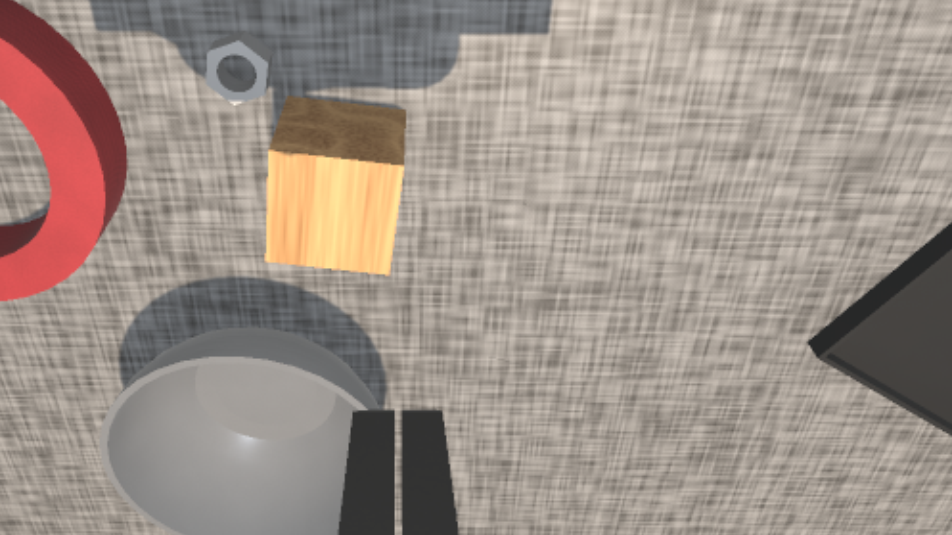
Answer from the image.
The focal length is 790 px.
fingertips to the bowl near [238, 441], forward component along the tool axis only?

Something like 6.3 in.

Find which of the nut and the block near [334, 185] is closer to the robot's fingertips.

the block

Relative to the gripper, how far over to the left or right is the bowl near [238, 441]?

2.8 in to the left or so.

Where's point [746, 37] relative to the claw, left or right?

I'd say right.

